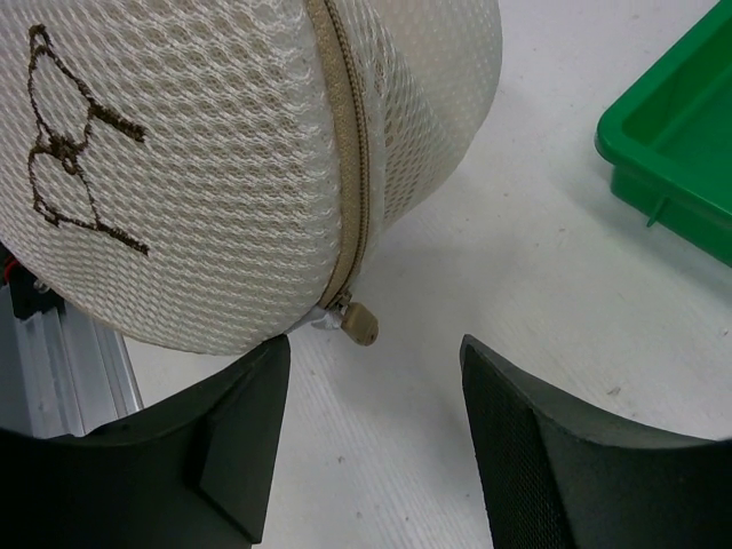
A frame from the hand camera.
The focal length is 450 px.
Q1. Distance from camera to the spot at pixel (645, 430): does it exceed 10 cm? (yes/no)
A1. No

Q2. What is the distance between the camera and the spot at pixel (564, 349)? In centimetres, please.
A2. 25.8 cm

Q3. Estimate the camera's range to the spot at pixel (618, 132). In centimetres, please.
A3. 23.0 cm

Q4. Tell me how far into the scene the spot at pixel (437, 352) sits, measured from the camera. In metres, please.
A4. 0.279 m

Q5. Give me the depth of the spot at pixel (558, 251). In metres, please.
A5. 0.280 m

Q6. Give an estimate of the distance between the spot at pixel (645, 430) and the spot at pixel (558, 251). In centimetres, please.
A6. 22.2 cm

